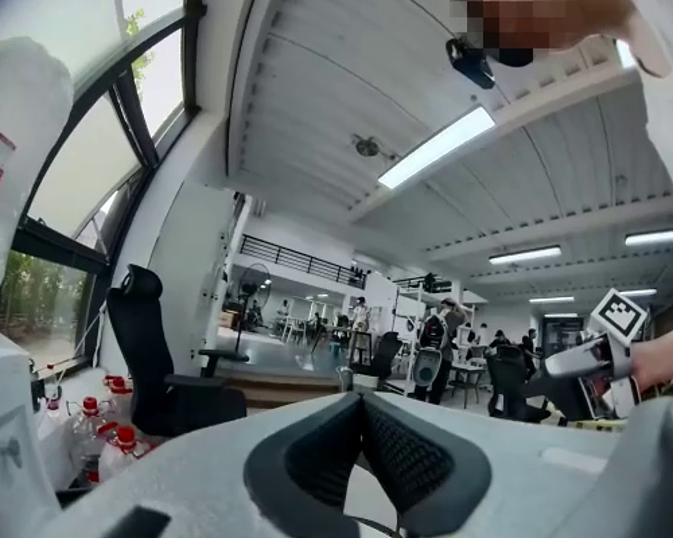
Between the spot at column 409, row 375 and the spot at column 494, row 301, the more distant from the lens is the spot at column 494, row 301.
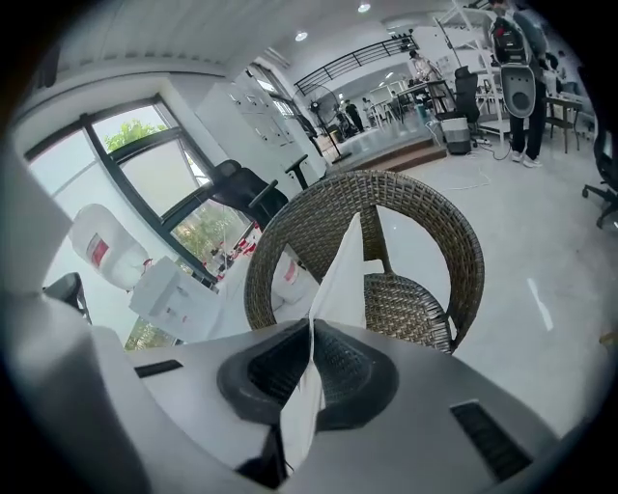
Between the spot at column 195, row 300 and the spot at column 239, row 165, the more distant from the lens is the spot at column 239, row 165.
